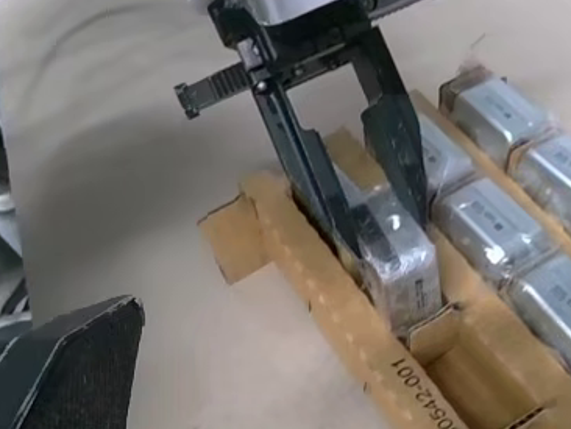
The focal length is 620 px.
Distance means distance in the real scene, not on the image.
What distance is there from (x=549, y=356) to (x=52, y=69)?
337 millimetres

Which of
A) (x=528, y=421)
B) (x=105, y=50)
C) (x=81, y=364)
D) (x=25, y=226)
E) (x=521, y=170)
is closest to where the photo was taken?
(x=81, y=364)

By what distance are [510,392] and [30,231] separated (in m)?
0.251

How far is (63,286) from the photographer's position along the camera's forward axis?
308 millimetres

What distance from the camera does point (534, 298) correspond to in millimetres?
228

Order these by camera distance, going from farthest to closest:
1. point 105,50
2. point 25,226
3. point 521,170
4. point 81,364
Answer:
1. point 105,50
2. point 25,226
3. point 521,170
4. point 81,364

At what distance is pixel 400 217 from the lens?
0.239 metres

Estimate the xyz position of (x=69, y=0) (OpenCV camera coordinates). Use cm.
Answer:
(-14.8, -14.6, 43.9)

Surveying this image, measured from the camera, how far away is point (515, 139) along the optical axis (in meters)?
0.275

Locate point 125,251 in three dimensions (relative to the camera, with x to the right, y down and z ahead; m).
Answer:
(-0.081, 0.019, 0.314)

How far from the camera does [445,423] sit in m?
0.214

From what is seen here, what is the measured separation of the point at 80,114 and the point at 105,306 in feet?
1.020

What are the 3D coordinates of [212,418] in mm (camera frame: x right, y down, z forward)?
(-32, 89, 263)

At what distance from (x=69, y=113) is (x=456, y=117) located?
0.742 feet

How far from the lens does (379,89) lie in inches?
9.39

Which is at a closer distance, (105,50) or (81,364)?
(81,364)

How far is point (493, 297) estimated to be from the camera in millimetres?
241

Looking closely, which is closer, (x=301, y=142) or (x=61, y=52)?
(x=301, y=142)

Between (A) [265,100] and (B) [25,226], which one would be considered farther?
(B) [25,226]

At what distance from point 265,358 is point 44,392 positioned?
0.708 feet

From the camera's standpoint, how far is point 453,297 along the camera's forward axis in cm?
24.6

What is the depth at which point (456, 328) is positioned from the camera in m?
0.246

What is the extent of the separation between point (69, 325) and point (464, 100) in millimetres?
249
